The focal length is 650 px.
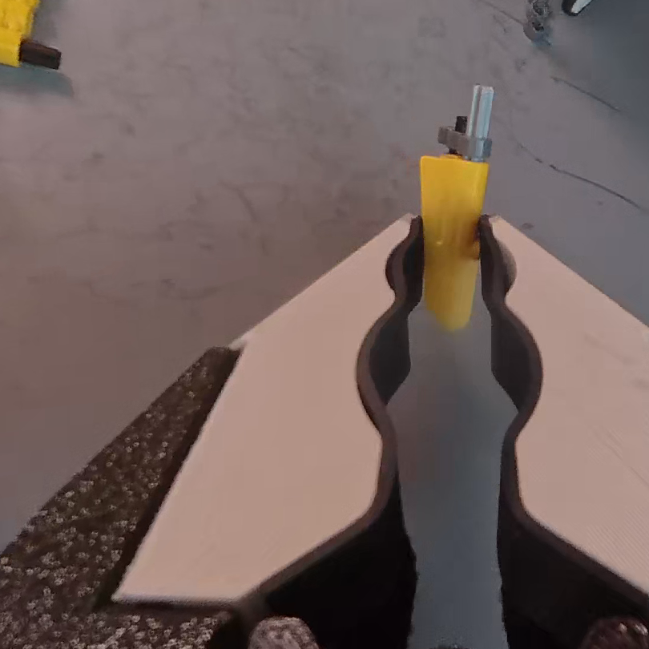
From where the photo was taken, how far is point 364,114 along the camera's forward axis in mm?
183

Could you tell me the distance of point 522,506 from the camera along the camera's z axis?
0.071m

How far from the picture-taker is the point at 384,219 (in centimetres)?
17.4

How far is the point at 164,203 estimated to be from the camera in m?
0.160

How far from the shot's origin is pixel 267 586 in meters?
0.068

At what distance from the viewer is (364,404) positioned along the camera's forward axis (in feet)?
0.288

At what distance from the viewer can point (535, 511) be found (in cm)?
7.0
